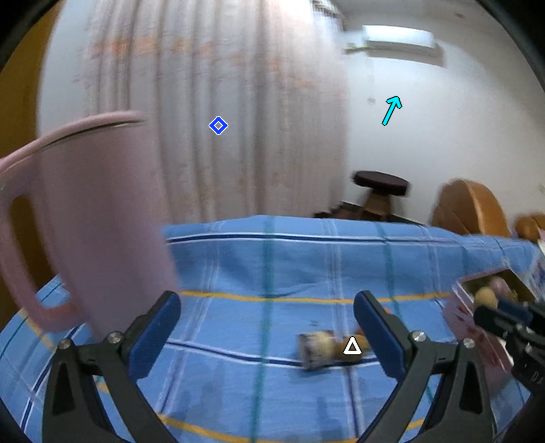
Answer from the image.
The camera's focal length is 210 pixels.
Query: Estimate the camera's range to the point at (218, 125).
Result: Around 36.7 inches.
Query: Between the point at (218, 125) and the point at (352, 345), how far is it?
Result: Around 41.6 inches.
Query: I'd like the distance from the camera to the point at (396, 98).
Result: Around 63.7 inches.
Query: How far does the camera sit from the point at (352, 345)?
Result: Around 5.9 inches.
